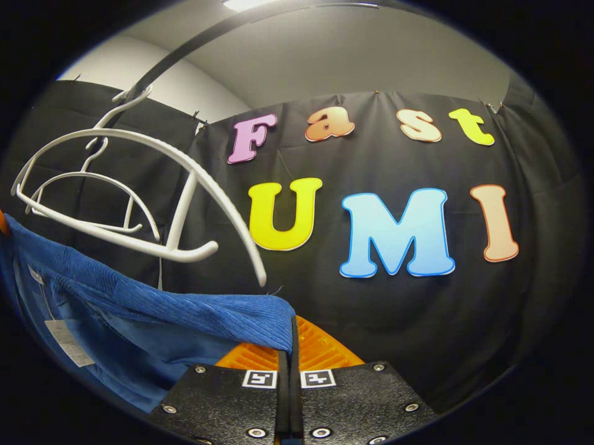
what's the real distance the garment at <151, 309> to point <365, 154>
In cm, please. Return JSON.
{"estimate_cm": 78.1}
Tell me the distance from the viewpoint to point <248, 155>. In cm, please. Return JSON.
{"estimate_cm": 93.8}
Estimate how far point <392, 253> lies from point <401, 211> in the physical scene. In cm, please. Return JSON.
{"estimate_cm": 15.4}
Can you tell how far the garment at <151, 309> is from the camera (cm)? Return JSON.
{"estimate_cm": 9.5}
Distance between point <211, 224> and point <245, 157> please
In cm, please. Return JSON.
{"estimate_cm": 42.4}
What's the camera depth reading for point <401, 211> (cm)? Return JSON.
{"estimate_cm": 56.5}
Roughly how far is point <291, 149> from point <248, 155> in the actual scene (cm)? Return JSON.
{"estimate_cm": 24.0}
Check if point <392, 253> is closer to camera than point <211, 224>. Return JSON.
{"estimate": true}
